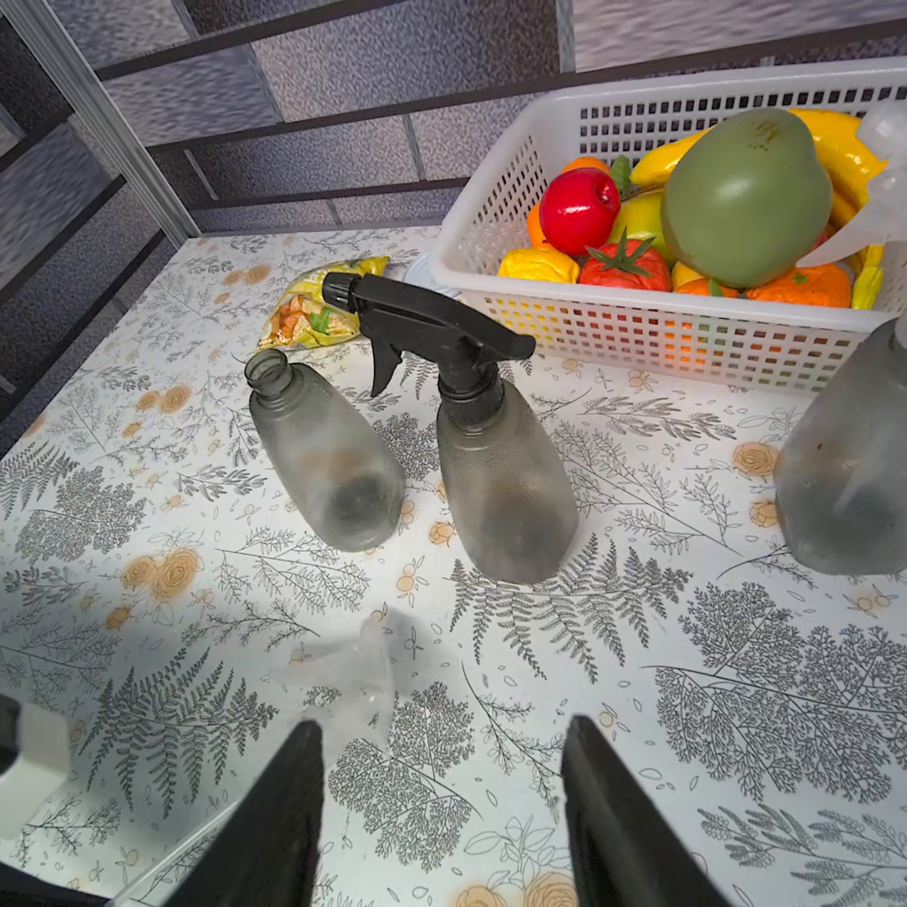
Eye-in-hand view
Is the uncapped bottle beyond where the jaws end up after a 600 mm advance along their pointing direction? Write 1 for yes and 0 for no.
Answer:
0
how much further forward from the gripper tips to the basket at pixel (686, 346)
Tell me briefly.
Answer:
About 289 mm, forward only.
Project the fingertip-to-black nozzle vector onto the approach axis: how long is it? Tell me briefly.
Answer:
Something like 151 mm.
